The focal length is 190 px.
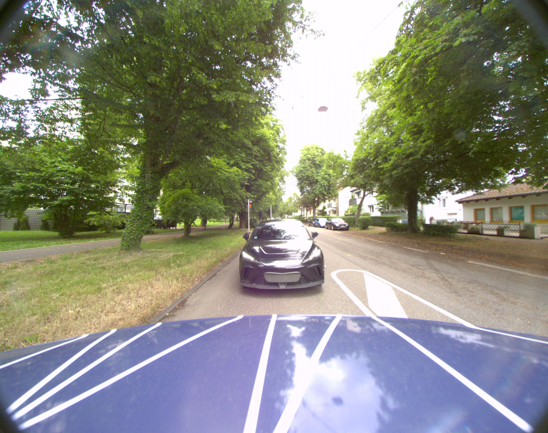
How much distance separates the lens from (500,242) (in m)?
10.4

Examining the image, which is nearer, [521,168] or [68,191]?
[521,168]

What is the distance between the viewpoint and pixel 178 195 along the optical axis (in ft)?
32.3

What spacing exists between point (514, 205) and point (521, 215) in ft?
2.65

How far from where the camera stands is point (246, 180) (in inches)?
670

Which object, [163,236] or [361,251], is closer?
[361,251]

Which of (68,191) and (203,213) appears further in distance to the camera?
(68,191)

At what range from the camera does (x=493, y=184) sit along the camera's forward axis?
11117 mm

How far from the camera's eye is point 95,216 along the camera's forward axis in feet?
48.5

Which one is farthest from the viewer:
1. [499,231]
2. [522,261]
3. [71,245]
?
[499,231]

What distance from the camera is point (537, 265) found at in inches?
246

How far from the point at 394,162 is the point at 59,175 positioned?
18.1 m

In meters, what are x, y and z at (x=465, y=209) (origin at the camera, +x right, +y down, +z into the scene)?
(16.89, -0.81, 17.12)

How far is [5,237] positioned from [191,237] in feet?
40.8

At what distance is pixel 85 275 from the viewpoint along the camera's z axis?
4829 mm

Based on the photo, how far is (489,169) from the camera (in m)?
9.94

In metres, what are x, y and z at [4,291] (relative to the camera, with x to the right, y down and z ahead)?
(-5.24, 1.40, 3.72)

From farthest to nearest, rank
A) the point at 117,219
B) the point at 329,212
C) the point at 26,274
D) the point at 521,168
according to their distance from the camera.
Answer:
the point at 329,212 > the point at 117,219 > the point at 521,168 > the point at 26,274

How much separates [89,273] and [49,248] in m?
6.73

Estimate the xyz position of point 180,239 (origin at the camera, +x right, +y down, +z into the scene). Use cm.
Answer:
(-638, 143, 1304)

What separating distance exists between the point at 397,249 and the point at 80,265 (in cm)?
1230

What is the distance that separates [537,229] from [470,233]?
3.29 meters

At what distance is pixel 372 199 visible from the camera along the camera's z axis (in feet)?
86.0
